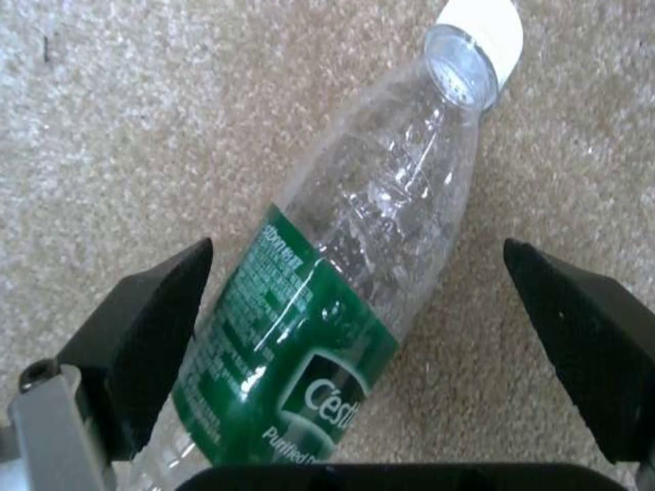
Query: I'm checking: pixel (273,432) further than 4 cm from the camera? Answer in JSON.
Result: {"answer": true}
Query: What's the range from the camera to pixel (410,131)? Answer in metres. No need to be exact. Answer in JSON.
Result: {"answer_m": 0.11}
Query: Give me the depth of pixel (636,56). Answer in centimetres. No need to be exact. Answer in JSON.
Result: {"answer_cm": 15}
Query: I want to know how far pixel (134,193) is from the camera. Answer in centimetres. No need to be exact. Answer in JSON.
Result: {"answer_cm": 15}
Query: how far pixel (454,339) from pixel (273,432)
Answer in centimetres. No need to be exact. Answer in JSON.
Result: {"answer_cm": 10}
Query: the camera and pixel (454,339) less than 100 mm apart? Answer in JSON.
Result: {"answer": false}
